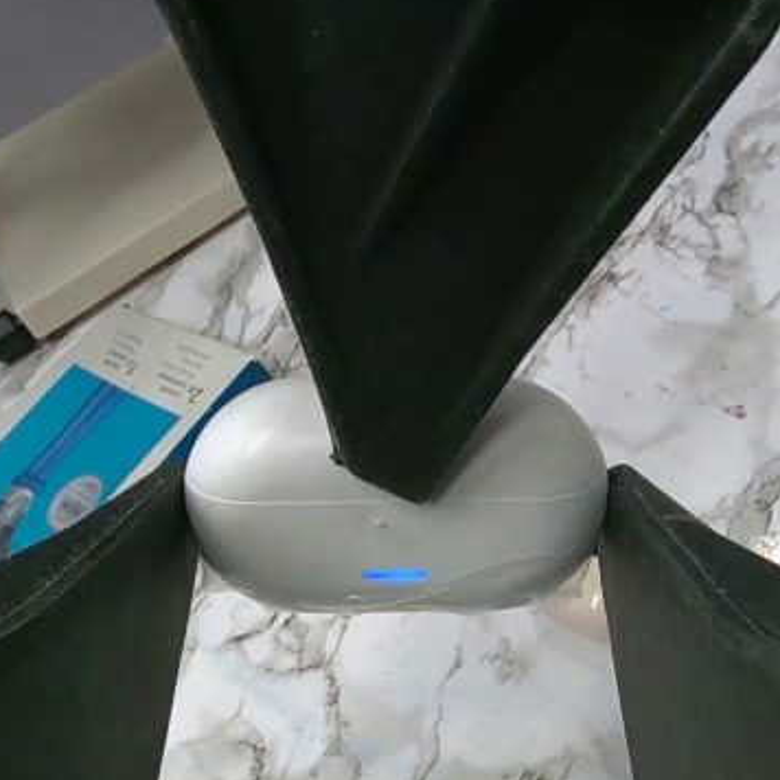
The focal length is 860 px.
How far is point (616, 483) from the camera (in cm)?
13.4
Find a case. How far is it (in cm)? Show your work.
Position in the image: (393, 535)
Edges: (185, 495), (605, 495)
Size in the image = 605 − 185 = 420 px
Physical size ≈ 6.4 cm
Depth = focal length × physical size ÷ size in the image = 860 × 6.4 ÷ 420 = 13.1 cm
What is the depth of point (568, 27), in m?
0.088
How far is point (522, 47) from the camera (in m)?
0.089
